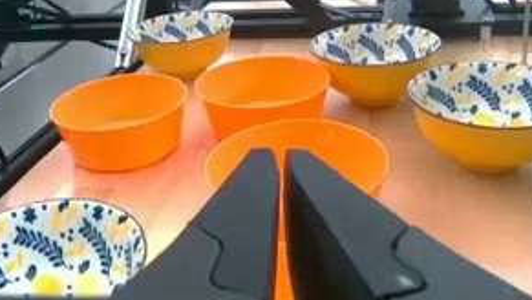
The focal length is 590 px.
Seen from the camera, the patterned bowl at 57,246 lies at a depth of 34.2 centimetres.
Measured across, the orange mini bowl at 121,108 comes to 10.2 centimetres.
